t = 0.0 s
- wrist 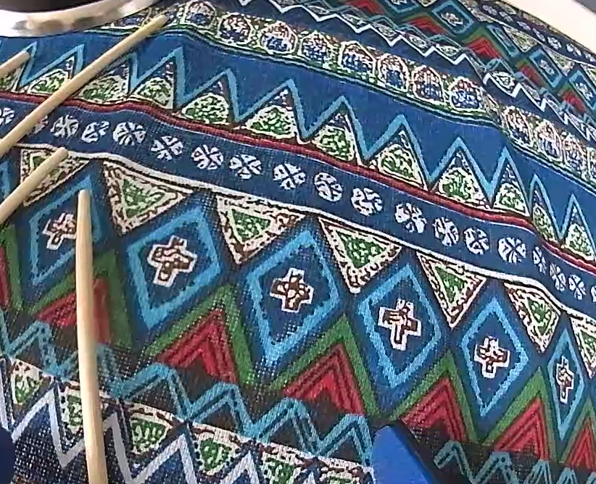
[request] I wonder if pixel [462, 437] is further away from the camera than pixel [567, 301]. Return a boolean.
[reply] False
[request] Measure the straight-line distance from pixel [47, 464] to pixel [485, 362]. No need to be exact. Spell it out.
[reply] One hundred thirty-seven millimetres
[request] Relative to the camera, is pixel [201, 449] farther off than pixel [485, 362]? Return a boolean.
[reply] False
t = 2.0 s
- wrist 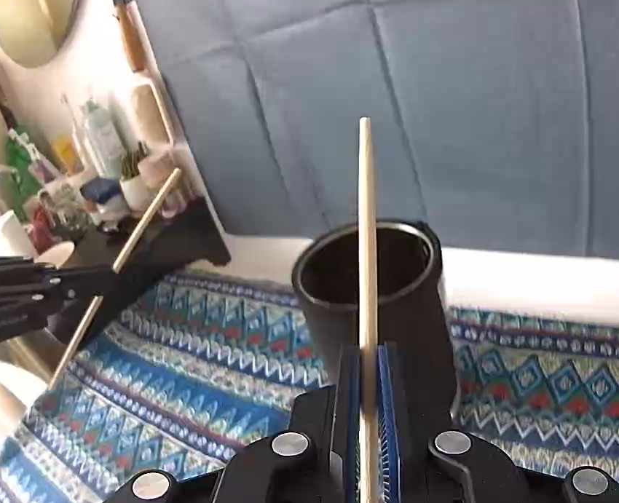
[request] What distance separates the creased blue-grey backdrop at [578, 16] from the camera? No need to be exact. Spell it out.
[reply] Three hundred six millimetres
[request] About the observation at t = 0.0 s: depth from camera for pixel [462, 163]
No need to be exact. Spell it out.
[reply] One hundred seventy-seven millimetres
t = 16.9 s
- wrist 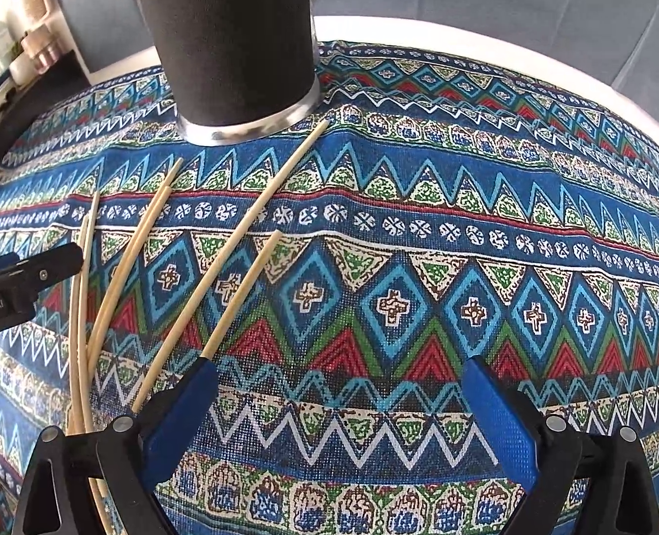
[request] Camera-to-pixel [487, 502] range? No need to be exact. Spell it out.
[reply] Eighty-three millimetres
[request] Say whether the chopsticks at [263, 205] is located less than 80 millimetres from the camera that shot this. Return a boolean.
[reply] False
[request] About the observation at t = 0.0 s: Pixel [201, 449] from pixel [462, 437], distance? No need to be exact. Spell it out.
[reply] Seventy-nine millimetres
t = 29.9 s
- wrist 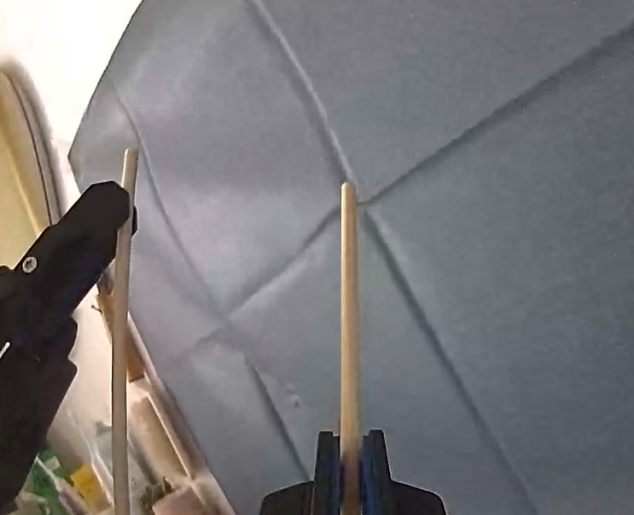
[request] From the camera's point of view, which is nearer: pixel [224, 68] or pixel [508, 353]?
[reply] Pixel [508, 353]
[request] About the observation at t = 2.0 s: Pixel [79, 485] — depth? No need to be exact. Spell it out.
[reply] Three hundred ninety-nine millimetres
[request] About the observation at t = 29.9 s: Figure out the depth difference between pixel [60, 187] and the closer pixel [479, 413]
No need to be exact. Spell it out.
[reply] Three hundred seventy-five millimetres
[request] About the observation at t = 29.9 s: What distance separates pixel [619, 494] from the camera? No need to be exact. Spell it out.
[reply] Two hundred forty-two millimetres
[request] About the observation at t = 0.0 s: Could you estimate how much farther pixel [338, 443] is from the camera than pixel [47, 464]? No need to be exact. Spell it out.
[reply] Twenty-two millimetres
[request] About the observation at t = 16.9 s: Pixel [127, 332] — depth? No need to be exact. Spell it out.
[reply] One hundred twenty-three millimetres
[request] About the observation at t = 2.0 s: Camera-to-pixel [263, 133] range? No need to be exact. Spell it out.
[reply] Six hundred five millimetres
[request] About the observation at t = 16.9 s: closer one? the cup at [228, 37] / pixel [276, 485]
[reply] Pixel [276, 485]
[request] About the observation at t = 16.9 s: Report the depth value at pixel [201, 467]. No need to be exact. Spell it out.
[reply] Ninety-five millimetres
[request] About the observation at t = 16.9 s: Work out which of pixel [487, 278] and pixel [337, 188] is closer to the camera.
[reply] Pixel [487, 278]
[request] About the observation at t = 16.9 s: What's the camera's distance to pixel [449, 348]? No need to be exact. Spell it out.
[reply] One hundred fifteen millimetres
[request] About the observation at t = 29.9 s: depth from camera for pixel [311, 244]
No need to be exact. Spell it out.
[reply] Three hundred sixty-two millimetres
